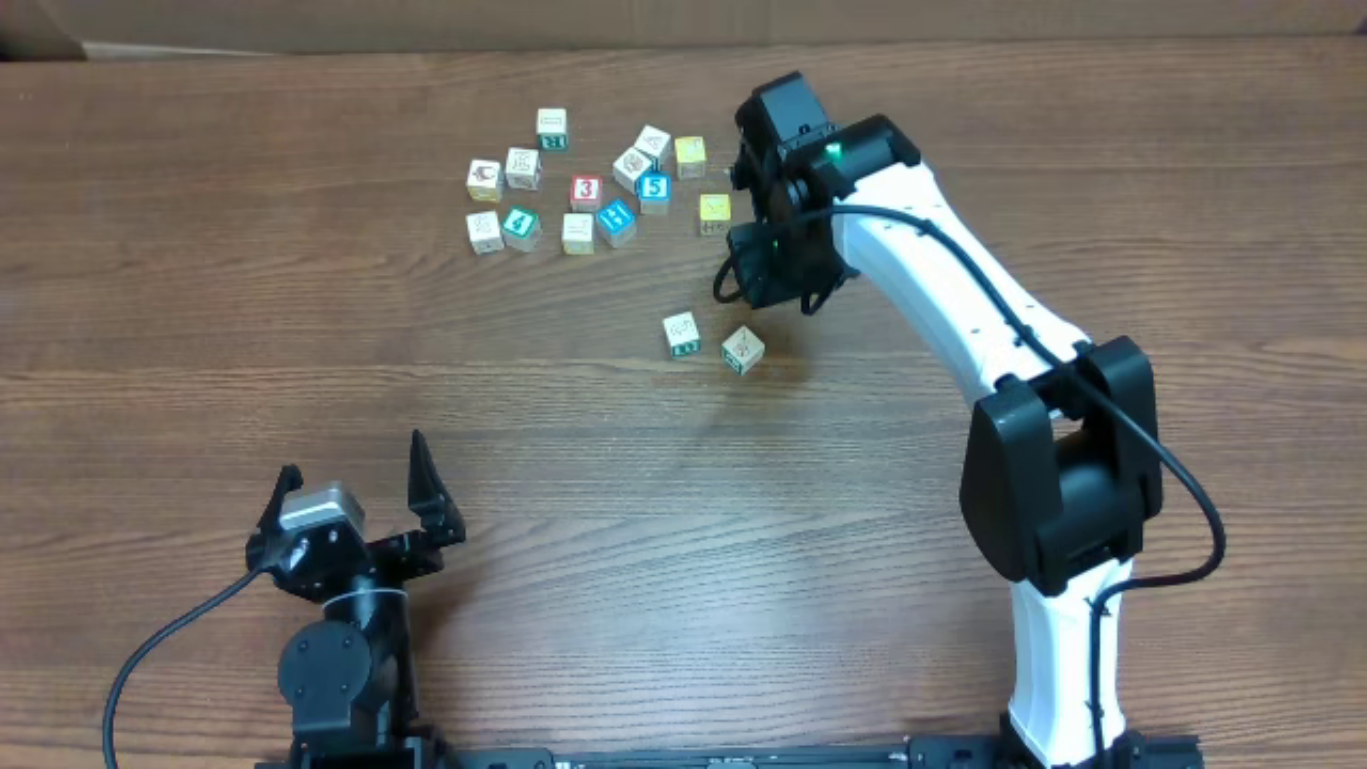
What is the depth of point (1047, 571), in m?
0.534
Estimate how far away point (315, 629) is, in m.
0.596
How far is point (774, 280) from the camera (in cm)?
79.8
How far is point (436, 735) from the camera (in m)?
0.711
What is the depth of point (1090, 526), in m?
0.529
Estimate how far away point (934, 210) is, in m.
0.589
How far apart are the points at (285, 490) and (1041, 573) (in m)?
0.534
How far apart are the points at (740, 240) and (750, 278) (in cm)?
3.4
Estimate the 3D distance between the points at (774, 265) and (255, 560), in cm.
44.7
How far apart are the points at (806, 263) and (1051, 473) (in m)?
0.299
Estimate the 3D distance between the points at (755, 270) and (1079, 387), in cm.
32.1
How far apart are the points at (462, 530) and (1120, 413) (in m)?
0.469
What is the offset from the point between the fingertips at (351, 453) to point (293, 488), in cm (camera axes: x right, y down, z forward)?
-4.3, 2.6, -0.3
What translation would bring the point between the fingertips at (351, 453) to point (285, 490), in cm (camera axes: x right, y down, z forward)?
-4.3, 2.6, -2.1
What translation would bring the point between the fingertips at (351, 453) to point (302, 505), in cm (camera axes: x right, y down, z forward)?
-3.9, 4.0, 0.1
